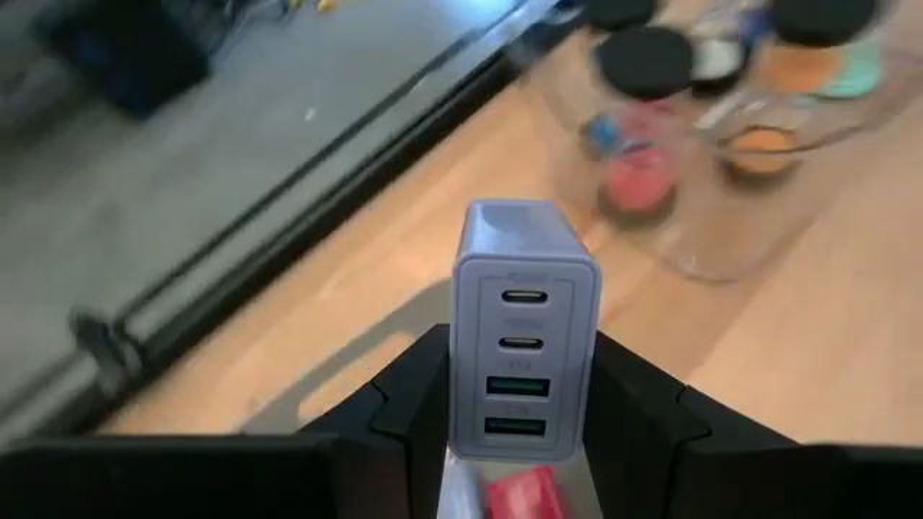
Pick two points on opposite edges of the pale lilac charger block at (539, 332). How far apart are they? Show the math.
Real size ≈ 2.7 cm
Edge pixels: (450, 326), (595, 336)
Apparent size = √((595 - 450)² + (336 - 326)²) = 145 px
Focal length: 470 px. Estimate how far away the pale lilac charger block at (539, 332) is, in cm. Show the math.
Depth = focal length · real size / apparent size = 470 · 2.7 / 145 = 8.8 cm
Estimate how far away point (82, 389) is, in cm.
29.1
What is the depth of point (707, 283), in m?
0.253
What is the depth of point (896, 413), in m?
0.200
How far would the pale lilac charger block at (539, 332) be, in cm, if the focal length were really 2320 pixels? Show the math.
Depth = focal length · real size / apparent size = 2320 · 2.7 / 145 = 43.2 cm
